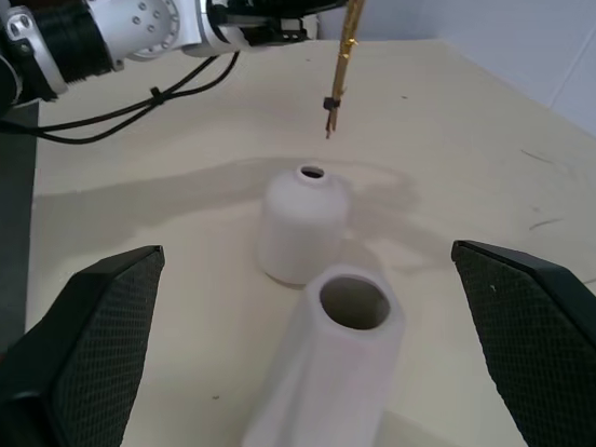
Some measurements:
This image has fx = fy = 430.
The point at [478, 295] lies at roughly 95 millimetres from the camera.
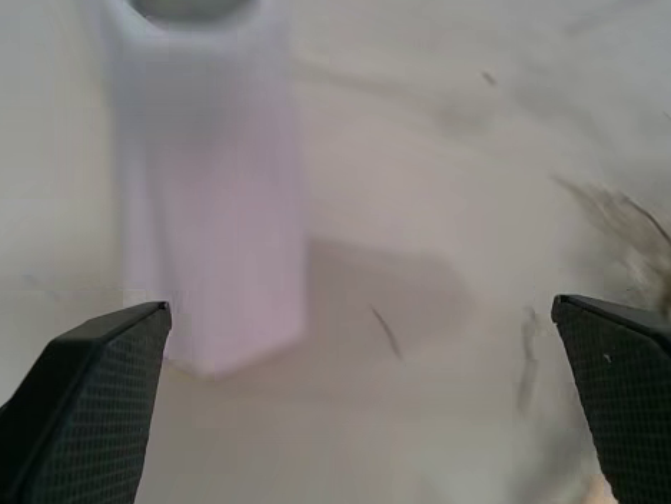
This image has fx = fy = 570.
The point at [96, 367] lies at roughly 71 millimetres from the camera.
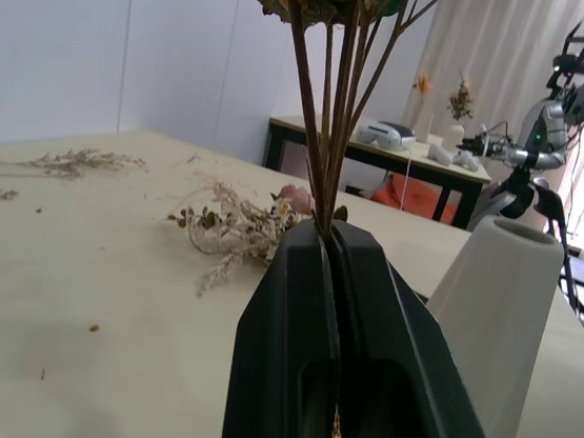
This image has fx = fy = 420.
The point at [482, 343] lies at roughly 209 millimetres from the camera.
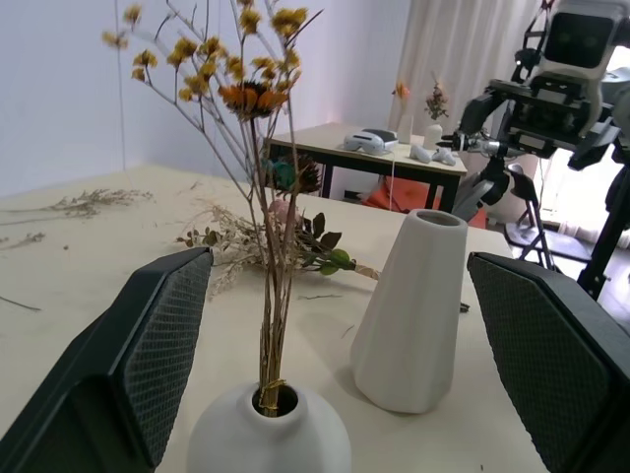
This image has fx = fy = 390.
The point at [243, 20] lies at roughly 176 millimetres from the camera.
